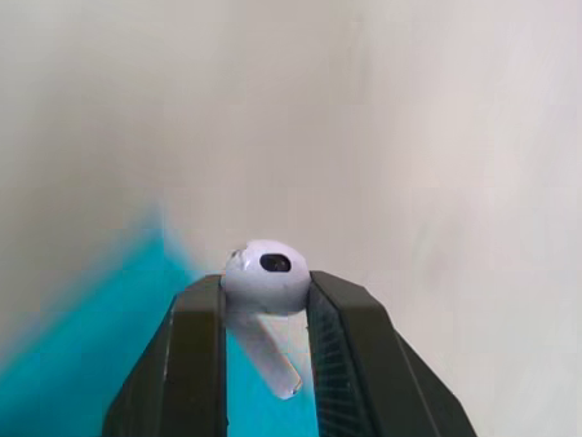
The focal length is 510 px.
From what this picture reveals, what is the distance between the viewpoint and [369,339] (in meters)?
0.071

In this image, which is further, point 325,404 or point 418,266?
point 418,266

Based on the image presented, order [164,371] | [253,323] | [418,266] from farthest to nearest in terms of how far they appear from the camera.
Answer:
[418,266] > [253,323] > [164,371]

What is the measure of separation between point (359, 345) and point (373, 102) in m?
0.121

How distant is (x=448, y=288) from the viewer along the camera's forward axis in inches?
6.27

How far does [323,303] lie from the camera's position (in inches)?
3.33

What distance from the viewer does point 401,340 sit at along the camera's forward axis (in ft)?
0.240

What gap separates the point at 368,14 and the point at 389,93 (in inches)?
1.23

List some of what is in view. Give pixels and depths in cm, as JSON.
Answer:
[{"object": "earbuds", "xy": [266, 278], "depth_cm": 9.5}]

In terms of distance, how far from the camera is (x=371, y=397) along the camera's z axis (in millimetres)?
63

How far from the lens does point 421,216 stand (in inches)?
6.54

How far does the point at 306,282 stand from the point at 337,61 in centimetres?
10.6

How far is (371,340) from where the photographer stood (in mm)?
71

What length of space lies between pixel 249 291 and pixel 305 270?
11 millimetres

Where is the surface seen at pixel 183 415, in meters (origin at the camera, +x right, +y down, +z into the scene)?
(-0.013, 0.023, 0.059)

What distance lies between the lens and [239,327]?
0.326 feet

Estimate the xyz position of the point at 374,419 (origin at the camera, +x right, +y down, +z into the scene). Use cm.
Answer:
(1.0, 2.4, 6.1)

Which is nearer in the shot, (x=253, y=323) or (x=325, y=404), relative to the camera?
(x=325, y=404)
